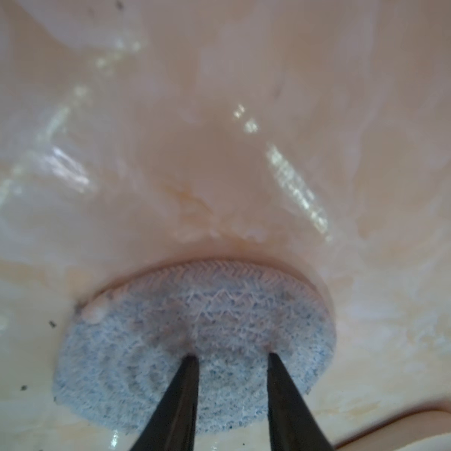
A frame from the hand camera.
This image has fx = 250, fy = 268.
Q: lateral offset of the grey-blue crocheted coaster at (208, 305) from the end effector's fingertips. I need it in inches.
Left by 0.3 in

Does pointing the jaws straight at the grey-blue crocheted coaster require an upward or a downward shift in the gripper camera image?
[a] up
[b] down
[a]

